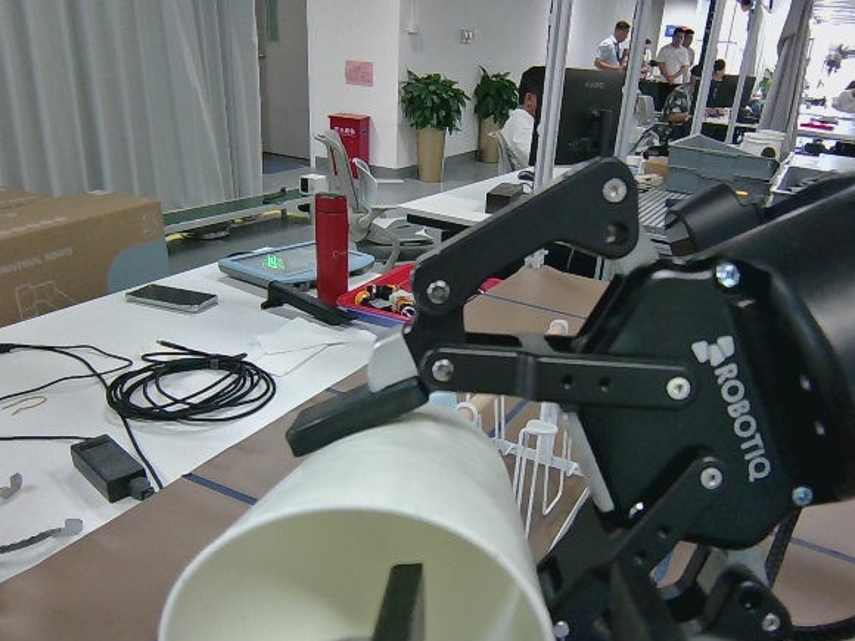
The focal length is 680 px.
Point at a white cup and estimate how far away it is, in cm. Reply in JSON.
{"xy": [414, 489], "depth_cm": 13.9}
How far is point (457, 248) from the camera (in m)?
0.16
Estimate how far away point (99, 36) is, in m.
3.47
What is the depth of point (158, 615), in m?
0.55
